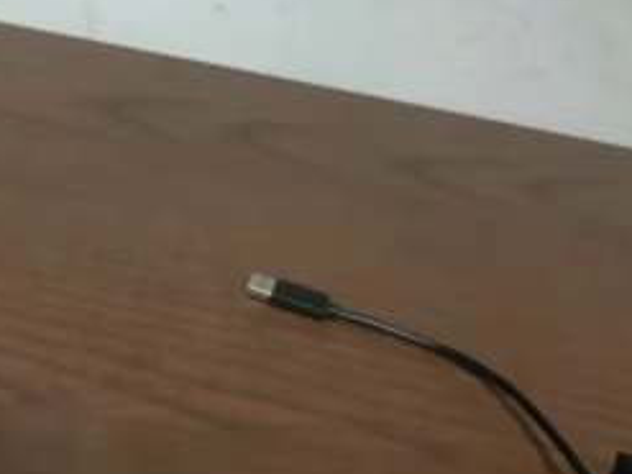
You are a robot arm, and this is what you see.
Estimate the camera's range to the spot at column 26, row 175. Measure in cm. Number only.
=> 42.7
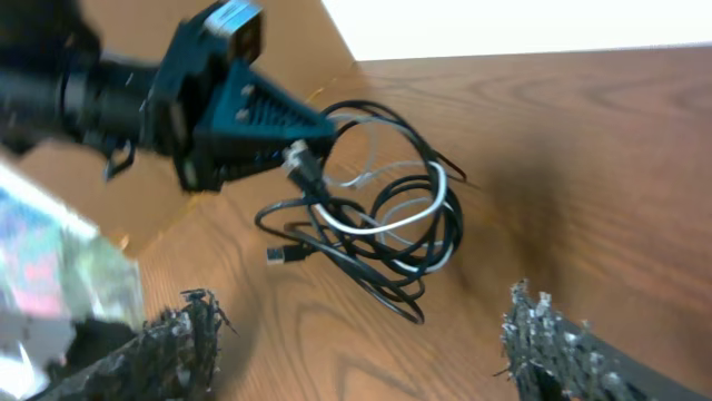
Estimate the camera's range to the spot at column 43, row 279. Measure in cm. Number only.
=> 82.9
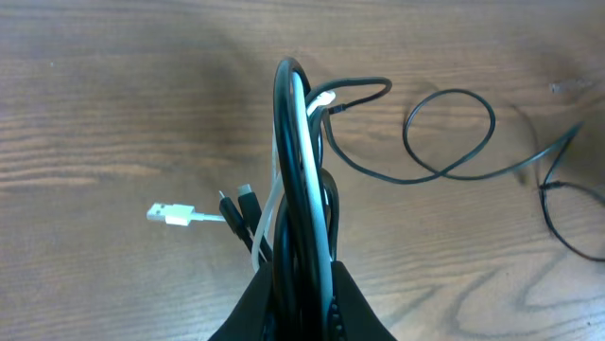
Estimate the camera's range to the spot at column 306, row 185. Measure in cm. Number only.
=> 8.2
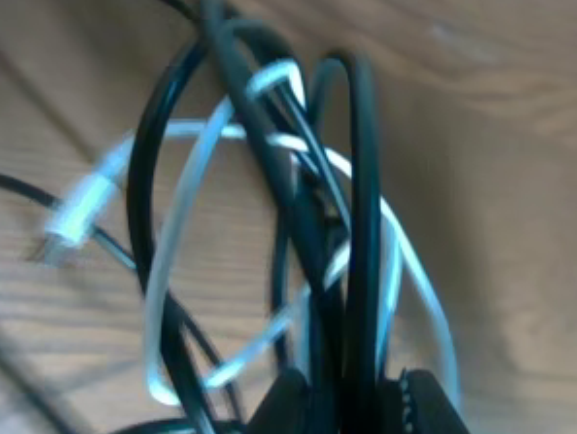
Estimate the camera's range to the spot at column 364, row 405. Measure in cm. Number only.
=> 8.8
